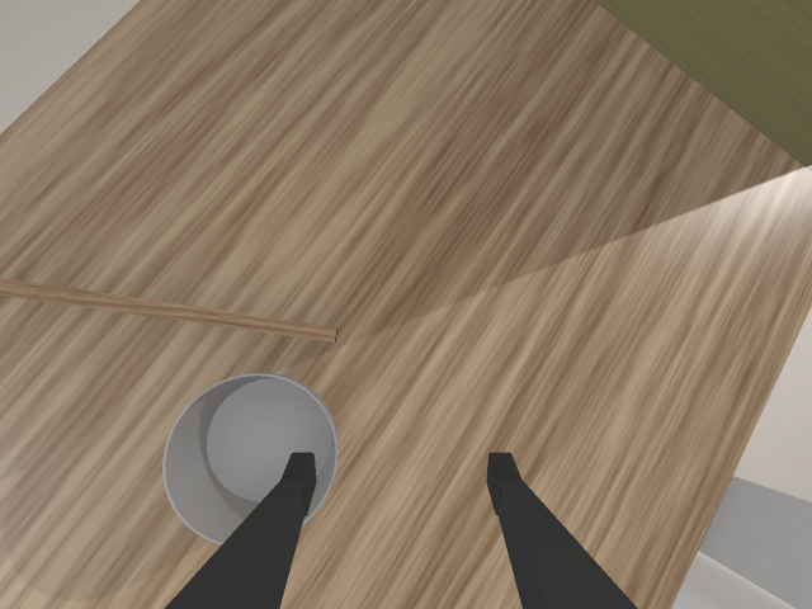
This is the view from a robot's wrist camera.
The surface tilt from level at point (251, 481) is 0°.
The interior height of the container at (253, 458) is 3.8 cm.
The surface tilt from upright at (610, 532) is 90°.
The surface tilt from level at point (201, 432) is 79°.
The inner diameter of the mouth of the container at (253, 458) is 8.0 cm.
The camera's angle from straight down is 10°.
